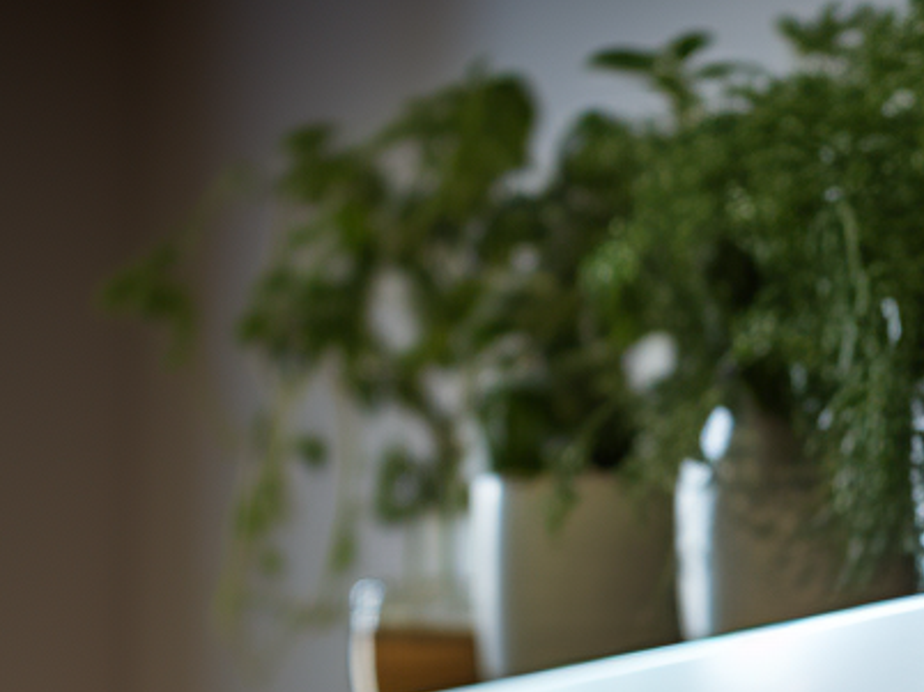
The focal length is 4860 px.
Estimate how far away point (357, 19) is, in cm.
348.1
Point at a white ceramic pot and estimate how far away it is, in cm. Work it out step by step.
Position in the image: (566, 569)
Endpoints: (472, 573), (672, 564)
Apparent span = √((672 - 472)² + (573 - 564)²) = 200 px
Physical span ≈ 9.8 cm
Distance = focal length · physical span / apparent span = 4860 · 9.8 / 200 = 238.1 cm
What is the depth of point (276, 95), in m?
3.646
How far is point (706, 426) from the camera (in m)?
2.234
